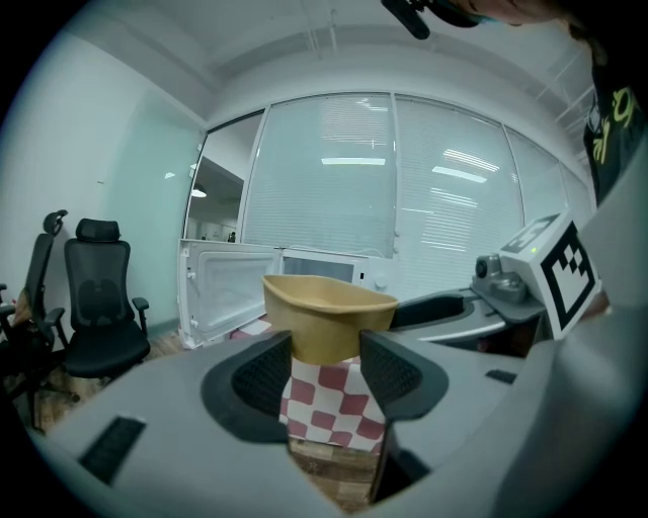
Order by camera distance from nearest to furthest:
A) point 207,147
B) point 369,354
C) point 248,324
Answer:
point 369,354 < point 248,324 < point 207,147

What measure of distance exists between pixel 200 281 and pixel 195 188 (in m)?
3.315

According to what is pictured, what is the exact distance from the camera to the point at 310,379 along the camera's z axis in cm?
31.0

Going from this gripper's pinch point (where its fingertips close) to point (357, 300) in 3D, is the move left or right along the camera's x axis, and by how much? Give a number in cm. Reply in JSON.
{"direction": "right", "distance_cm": 2.6}

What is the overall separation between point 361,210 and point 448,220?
0.561 m

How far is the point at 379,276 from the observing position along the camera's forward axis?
1.556 ft

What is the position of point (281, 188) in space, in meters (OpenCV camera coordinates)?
(-0.315, -0.498, 1.007)

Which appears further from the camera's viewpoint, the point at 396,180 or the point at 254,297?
the point at 396,180

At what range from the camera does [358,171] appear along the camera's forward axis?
35.45 inches

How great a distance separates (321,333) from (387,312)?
0.050 meters

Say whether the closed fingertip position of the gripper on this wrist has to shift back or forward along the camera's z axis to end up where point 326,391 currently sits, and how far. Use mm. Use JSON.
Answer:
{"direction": "forward", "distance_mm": 191}

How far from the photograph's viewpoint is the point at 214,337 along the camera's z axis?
307 mm

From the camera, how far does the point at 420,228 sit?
2.736ft

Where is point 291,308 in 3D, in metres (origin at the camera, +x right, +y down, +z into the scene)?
(-0.023, 0.033, 0.095)

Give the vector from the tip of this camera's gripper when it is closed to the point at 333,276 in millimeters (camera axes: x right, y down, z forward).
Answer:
(33, 48, 720)

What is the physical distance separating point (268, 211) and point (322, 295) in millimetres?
1008

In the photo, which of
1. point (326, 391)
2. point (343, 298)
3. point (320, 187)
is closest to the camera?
point (343, 298)

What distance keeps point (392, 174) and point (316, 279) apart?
0.974 meters

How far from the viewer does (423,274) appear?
83.6 cm

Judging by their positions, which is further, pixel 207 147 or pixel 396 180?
pixel 207 147

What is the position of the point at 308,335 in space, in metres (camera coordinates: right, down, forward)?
(-0.012, 0.052, 0.095)

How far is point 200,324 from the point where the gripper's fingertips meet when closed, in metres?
0.348

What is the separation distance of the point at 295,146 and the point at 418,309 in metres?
1.276

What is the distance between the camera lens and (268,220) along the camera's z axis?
1.031m

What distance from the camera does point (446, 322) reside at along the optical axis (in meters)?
0.088

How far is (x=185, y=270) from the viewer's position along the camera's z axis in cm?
24.3
